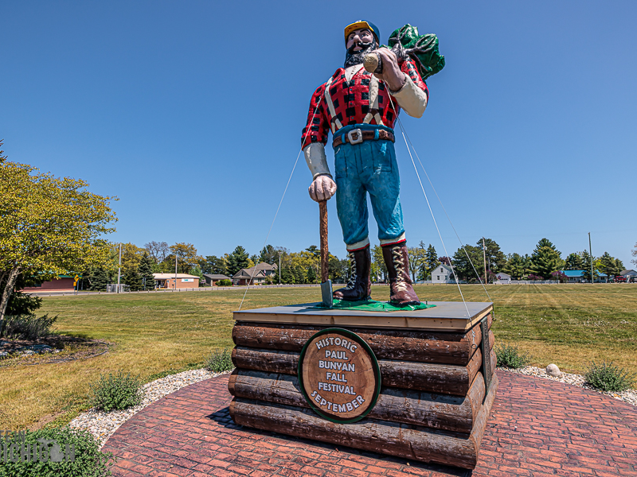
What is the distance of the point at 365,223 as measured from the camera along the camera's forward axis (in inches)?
161

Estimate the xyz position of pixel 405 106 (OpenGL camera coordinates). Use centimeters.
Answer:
(83, 125, -340)

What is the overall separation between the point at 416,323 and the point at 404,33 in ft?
10.6

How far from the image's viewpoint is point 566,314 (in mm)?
13881

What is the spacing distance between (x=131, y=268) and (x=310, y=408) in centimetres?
5871

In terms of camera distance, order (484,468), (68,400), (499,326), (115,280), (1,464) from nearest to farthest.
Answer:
(1,464), (484,468), (68,400), (499,326), (115,280)

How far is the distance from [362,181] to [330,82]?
3.73 ft

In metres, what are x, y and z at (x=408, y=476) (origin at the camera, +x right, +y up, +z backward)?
(0.66, -1.72, -2.60)

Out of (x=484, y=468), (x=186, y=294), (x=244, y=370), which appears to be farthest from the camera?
(x=186, y=294)

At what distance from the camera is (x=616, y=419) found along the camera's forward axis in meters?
3.55

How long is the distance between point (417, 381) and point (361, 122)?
8.19ft

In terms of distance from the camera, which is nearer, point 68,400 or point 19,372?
point 68,400

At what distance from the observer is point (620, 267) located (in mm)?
75713

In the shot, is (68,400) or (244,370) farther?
(68,400)

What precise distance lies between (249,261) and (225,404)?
77.1 m

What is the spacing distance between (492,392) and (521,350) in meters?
3.97

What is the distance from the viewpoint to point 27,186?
8.23 meters

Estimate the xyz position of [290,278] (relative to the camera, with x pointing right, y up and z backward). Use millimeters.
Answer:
(-5188, -7484, -68031)

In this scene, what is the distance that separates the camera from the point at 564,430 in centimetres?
328

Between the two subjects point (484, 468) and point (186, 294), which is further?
point (186, 294)

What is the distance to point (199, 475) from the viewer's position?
2.72 m

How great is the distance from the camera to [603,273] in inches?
3043

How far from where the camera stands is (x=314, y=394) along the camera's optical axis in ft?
10.5
